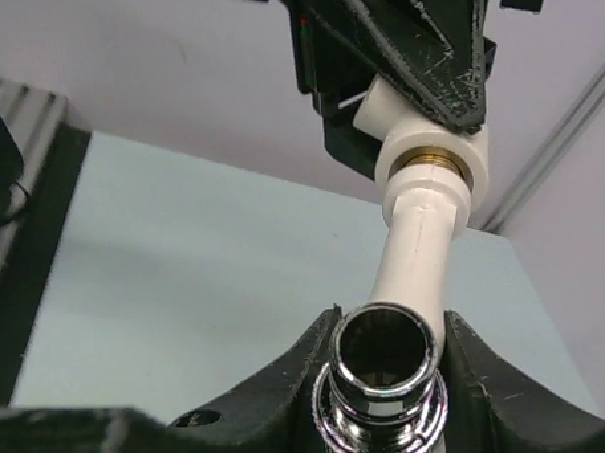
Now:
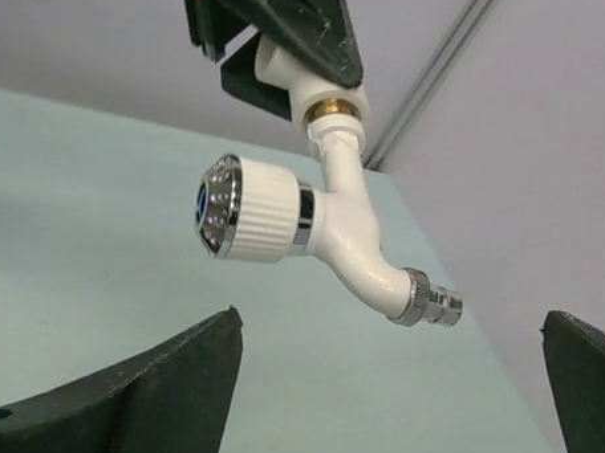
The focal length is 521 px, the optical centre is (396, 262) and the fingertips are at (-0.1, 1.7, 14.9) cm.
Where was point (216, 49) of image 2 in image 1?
[323, 99]
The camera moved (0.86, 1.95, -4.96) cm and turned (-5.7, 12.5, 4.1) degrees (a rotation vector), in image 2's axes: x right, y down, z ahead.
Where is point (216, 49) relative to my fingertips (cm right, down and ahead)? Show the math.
In image 1: (323, 99)
Lens distortion: too large to triangulate
Depth by eye ≈ 27.7 cm
Right of the camera ≈ -9.6 cm
Down from the camera ≈ -11.5 cm
From the fingertips = (right, down, depth) - fingertips = (-9.6, -11.5, 27.7) - (-0.1, 1.7, 14.9) = (-9.5, -13.2, 12.8) cm
Between the fingers? no
